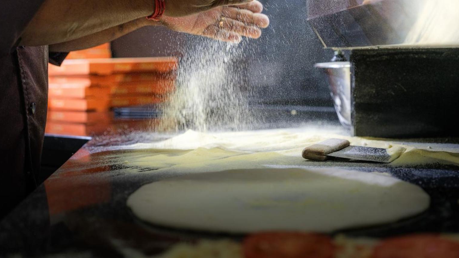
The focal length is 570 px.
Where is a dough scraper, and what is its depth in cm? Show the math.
Position in the image: (350, 152)
Edges: (303, 149), (402, 153)
Size in pixels = √((402 − 303)² + (153 − 149)²) = 99 px
True size ≈ 13.8 cm
Distance = focal length × true size / size in pixels = 570 × 13.8 / 99 = 79.5 cm
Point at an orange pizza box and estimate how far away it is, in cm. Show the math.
Position in the image: (113, 66)
Edges: (48, 69), (177, 63)
Size in pixels = √((177 − 48)² + (69 − 63)²) = 129 px
True size ≈ 30.6 cm
Distance = focal length × true size / size in pixels = 570 × 30.6 / 129 = 135.2 cm
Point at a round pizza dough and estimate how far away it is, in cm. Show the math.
Position in the image: (276, 201)
Edges: (127, 204), (428, 199)
Size in pixels = √((428 − 127)² + (204 − 199)²) = 301 px
True size ≈ 31.8 cm
Distance = focal length × true size / size in pixels = 570 × 31.8 / 301 = 60.2 cm
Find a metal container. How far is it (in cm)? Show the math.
Position in the image: (339, 88)
Edges: (333, 61), (348, 127)
Size in pixels = √((348 − 333)² + (127 − 61)²) = 68 px
True size ≈ 12.4 cm
Distance = focal length × true size / size in pixels = 570 × 12.4 / 68 = 103.9 cm
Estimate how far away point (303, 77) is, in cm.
127.9
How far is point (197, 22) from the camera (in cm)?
97.8
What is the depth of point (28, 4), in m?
0.633
